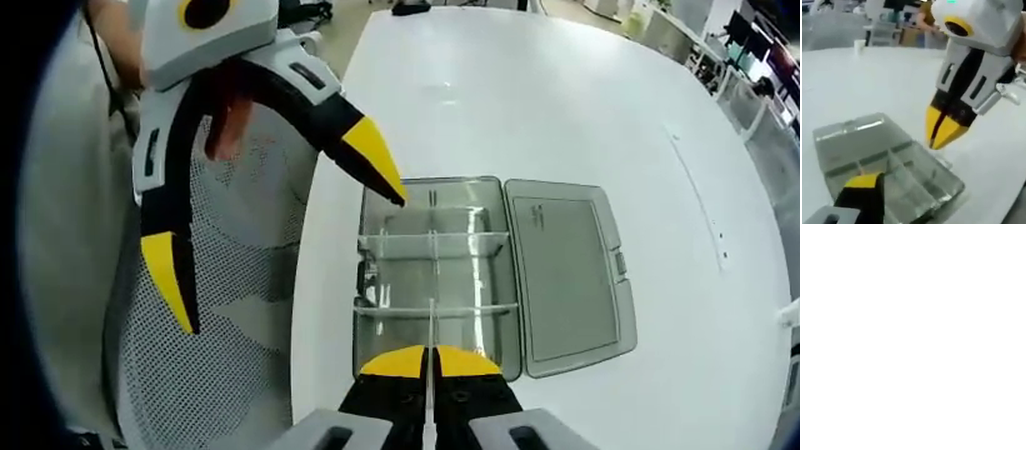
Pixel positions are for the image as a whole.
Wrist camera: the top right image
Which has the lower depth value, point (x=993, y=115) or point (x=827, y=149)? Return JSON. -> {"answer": "point (x=827, y=149)"}
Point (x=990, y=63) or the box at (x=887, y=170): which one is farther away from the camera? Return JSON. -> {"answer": "box at (x=887, y=170)"}
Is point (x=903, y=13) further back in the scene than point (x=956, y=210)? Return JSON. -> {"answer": true}
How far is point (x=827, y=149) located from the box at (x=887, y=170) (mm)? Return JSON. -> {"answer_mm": 112}
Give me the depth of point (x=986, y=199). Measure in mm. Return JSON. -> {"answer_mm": 219}
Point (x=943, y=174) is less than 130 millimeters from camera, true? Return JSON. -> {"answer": false}
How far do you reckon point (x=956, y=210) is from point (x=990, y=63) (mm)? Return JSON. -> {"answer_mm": 212}
